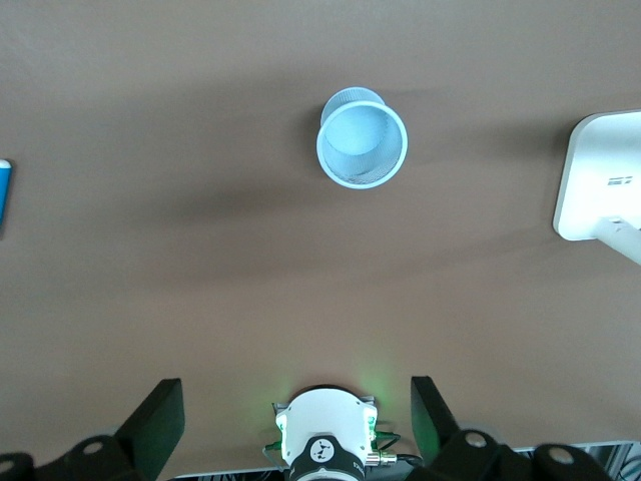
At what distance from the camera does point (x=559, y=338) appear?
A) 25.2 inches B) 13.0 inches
A
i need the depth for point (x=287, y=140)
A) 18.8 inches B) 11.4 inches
A
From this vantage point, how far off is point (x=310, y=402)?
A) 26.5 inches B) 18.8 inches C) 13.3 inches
A
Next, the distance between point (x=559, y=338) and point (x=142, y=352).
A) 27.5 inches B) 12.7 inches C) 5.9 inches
A
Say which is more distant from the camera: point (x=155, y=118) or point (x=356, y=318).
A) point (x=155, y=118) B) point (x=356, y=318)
B
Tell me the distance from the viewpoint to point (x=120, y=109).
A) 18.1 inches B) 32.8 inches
A
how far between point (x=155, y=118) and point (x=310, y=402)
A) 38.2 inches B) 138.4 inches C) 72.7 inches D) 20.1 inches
D
